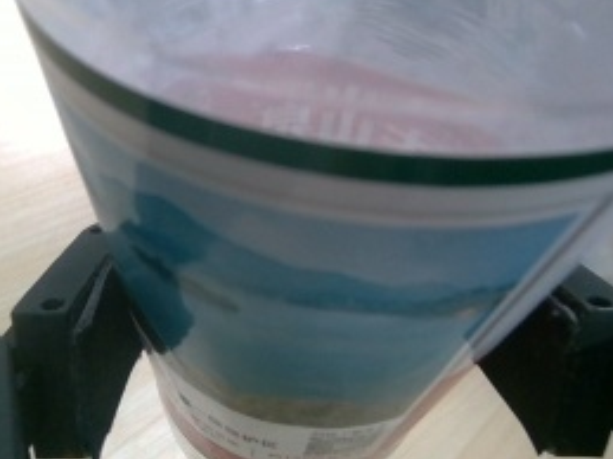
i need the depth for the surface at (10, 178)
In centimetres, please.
About 25.0 centimetres

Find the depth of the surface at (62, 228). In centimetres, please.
About 24.0 centimetres

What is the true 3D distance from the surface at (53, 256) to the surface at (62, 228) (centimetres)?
About 1.8 centimetres

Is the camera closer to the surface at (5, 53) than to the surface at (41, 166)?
No

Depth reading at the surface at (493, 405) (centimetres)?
About 24.2 centimetres

